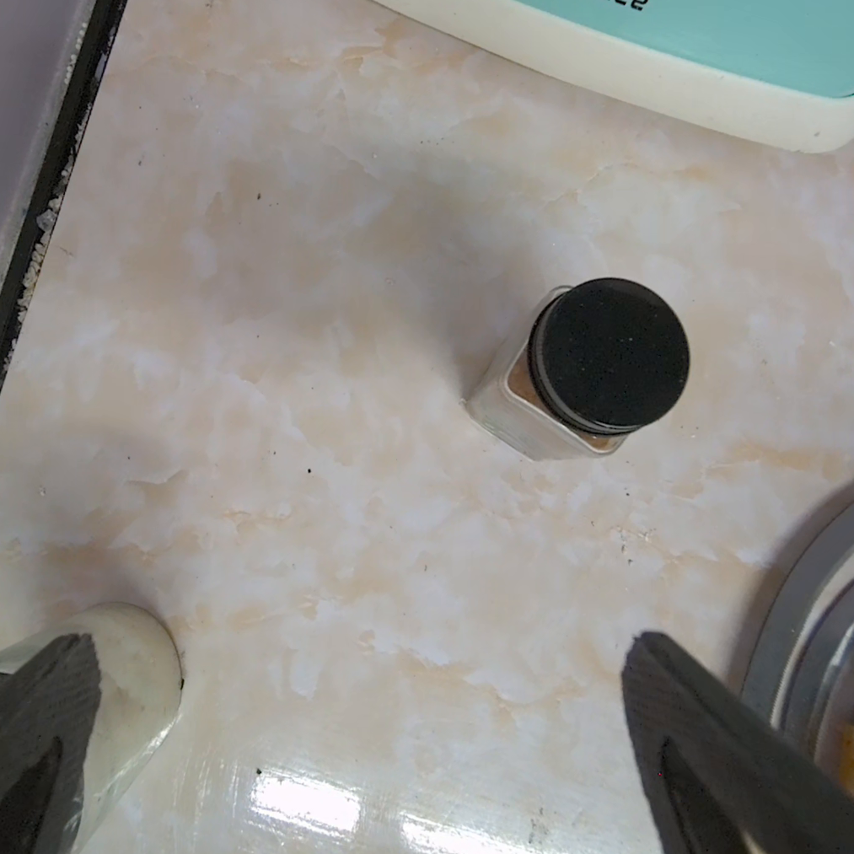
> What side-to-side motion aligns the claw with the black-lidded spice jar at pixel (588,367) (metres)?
Right by 0.066 m
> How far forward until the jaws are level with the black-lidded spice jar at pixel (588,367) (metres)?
~0.078 m
